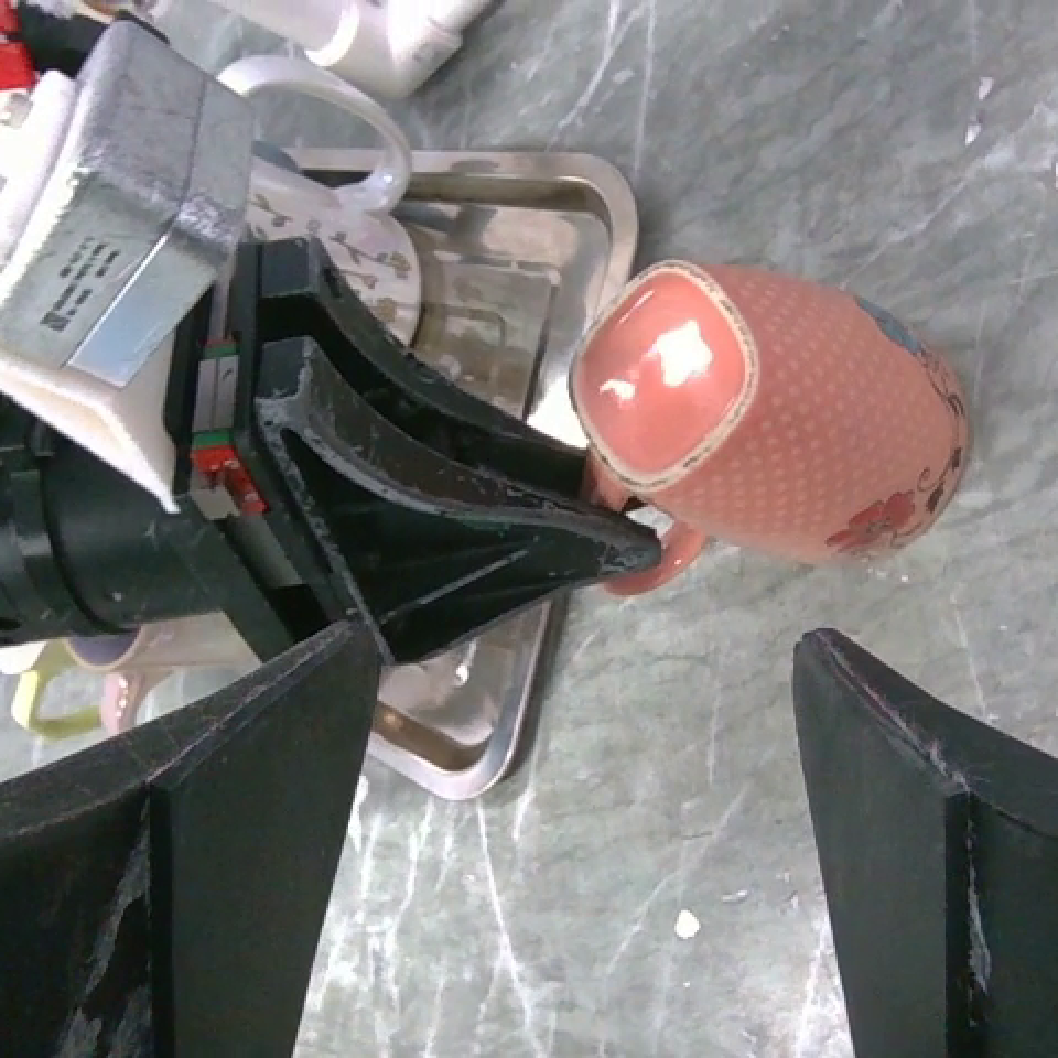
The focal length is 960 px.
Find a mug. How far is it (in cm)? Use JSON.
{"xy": [770, 406], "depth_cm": 21.6}
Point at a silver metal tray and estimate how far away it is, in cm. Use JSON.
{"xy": [516, 219], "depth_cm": 39.6}
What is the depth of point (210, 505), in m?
0.183
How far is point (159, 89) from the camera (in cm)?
14.6
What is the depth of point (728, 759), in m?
0.322
